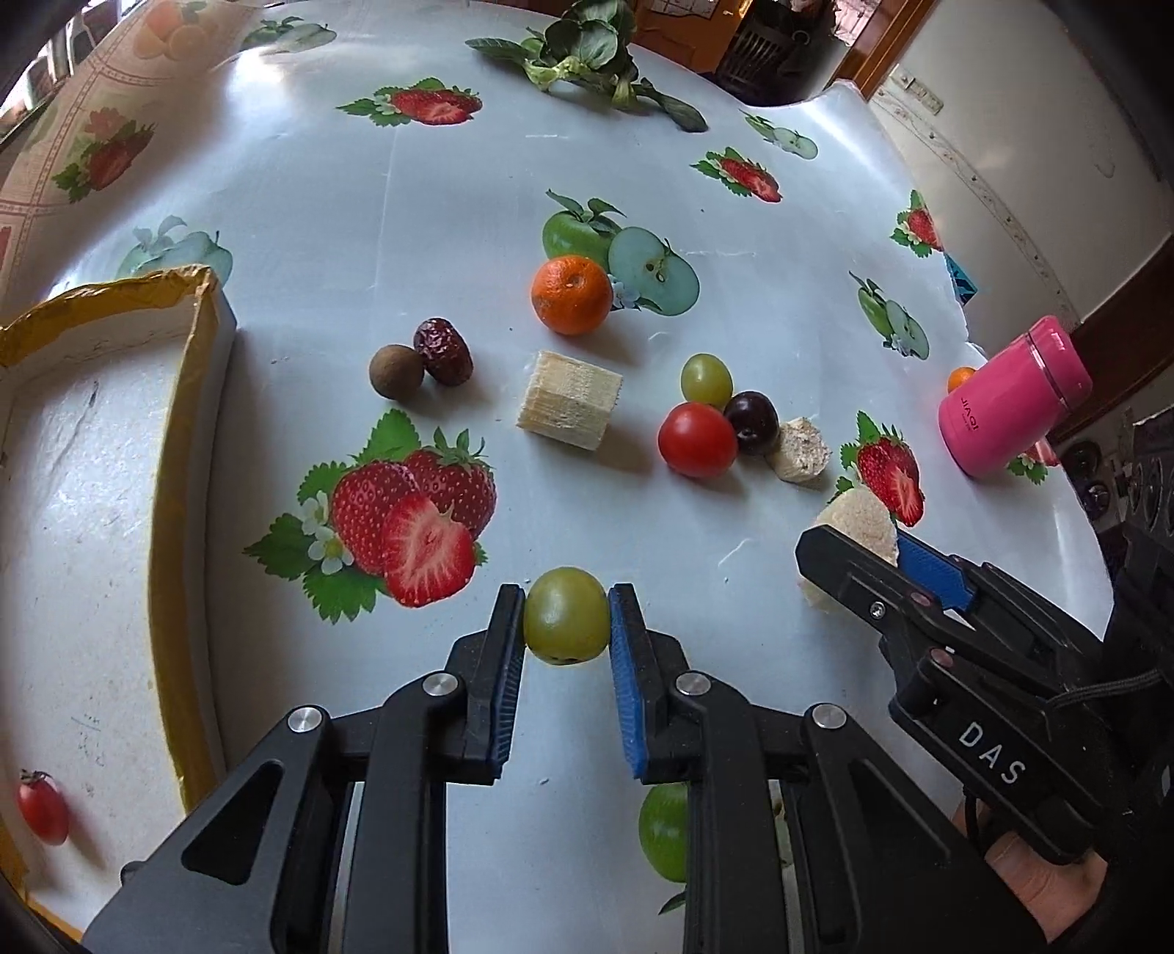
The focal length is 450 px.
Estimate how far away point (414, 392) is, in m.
0.170
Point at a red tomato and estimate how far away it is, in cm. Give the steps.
Location: (698, 442)
Edge pixels: (664, 420), (732, 461)
Span in pixels = sqrt((732 - 664)**2 + (461 - 420)**2) = 79 px
True span ~ 3.2 cm
Distance = focal length * true span / span in pixels = 450 * 3.2 / 79 = 18.2 cm
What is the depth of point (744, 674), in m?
0.154
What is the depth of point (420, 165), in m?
0.196
